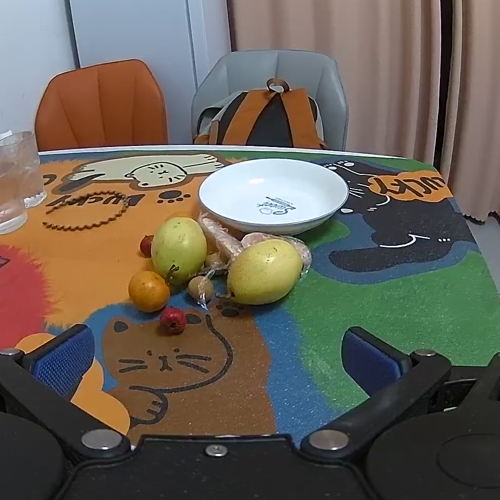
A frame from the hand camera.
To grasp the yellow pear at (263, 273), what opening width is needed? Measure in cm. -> Approximately 7.7cm
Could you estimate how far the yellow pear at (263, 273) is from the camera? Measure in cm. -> Approximately 35.8cm
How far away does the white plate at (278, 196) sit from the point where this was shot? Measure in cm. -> Approximately 57.0cm
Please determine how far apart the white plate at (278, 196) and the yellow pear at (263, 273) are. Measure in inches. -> Approximately 9.3in
